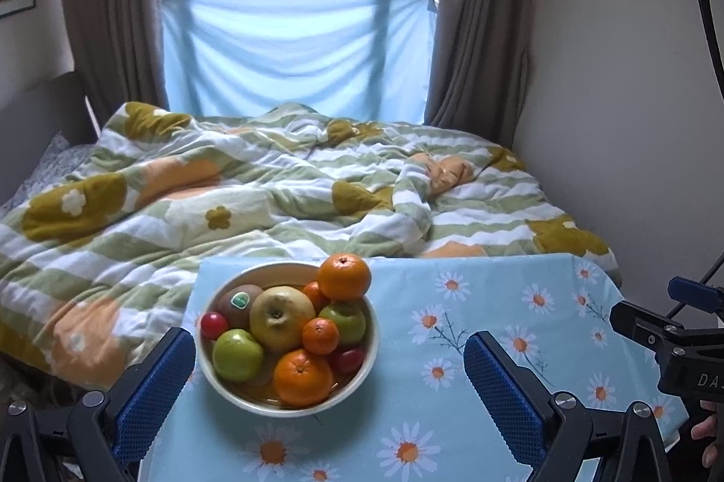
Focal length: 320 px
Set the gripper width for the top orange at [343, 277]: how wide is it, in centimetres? 5.7 centimetres
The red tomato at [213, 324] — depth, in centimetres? 31.6 centimetres
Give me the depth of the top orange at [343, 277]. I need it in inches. 13.0 inches
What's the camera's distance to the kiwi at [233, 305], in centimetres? 33.7 centimetres
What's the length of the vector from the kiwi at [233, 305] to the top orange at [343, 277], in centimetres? 12.5 centimetres
